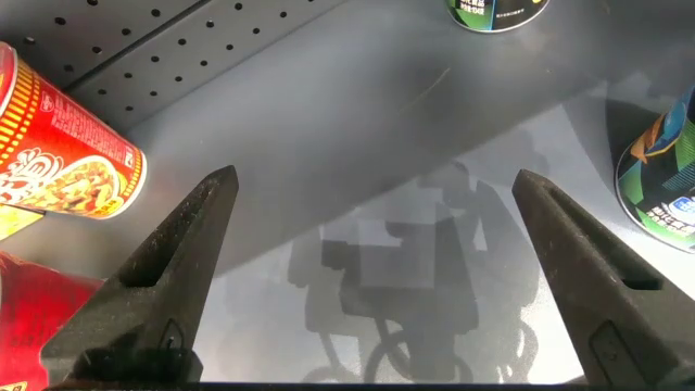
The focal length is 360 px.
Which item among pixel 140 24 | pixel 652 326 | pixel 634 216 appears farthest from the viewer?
pixel 140 24

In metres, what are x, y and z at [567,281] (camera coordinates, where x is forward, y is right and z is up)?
(0.096, 0.061, -0.023)

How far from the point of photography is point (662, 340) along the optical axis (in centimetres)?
6.6

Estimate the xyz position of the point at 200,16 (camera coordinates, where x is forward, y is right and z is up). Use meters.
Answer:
(0.247, -0.101, 0.127)

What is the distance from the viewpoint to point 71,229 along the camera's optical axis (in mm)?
276

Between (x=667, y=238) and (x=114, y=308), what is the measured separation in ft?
0.652

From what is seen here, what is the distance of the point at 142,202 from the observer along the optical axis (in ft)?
0.870

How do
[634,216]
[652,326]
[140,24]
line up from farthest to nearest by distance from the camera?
[140,24] > [634,216] > [652,326]

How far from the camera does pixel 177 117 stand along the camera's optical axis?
288 millimetres

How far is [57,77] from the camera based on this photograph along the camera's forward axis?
0.800 feet

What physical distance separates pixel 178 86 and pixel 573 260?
295 mm

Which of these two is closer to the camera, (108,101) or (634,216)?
(634,216)

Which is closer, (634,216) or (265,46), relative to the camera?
(634,216)

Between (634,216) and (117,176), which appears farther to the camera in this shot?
(117,176)

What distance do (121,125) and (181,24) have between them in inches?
4.20

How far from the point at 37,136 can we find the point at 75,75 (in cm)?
7.6

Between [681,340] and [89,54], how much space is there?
0.319m

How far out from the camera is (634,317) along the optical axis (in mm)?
72

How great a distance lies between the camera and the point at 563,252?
9.7 centimetres

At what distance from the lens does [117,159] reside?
9.91 inches

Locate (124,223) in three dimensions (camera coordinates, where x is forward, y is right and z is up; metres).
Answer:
(0.263, -0.164, -0.019)

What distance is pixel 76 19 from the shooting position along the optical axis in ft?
0.721
